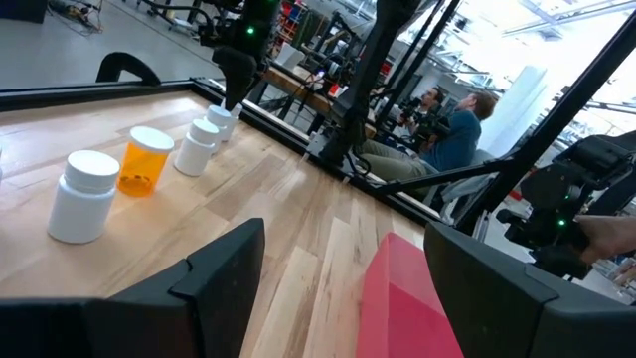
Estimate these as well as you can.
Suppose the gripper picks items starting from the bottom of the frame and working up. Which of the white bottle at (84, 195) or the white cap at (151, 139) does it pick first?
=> the white bottle
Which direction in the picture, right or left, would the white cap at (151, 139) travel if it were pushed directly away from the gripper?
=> left
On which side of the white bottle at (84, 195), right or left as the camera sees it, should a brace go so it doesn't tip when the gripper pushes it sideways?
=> left
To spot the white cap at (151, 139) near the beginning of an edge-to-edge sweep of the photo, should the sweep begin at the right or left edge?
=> left
